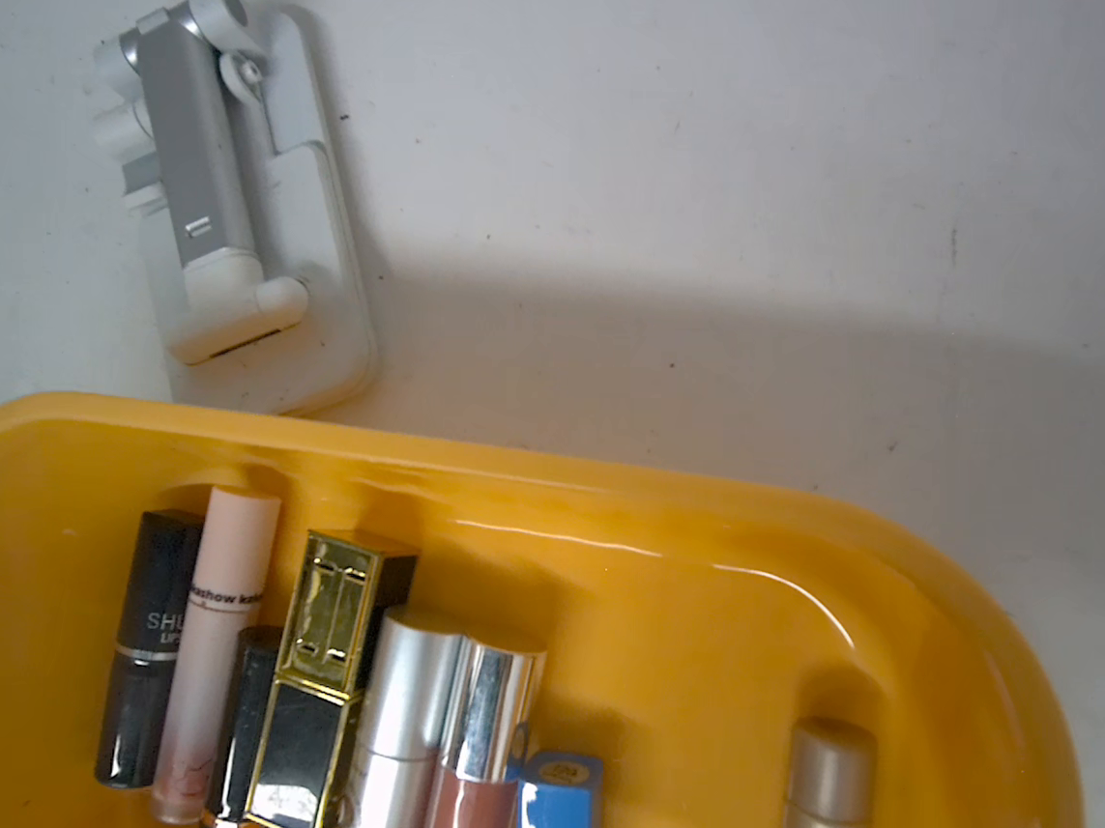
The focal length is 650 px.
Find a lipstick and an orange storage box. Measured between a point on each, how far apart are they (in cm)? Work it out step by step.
Lipstick: pixel (172, 528), depth ≈ 18.4 cm
Orange storage box: pixel (733, 608), depth ≈ 16.9 cm
Gap in the image plane ≈ 15.6 cm
Depth gap = 18.4 - 16.9 = 1.5 cm
Straight-line distance = sqrt(gap in the image plane^2 + depth gap^2) = sqrt(15.6^2 + 1.5^2) = 15.7 cm
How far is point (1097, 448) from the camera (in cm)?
15.5
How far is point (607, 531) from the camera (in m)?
0.17
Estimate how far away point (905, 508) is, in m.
0.16
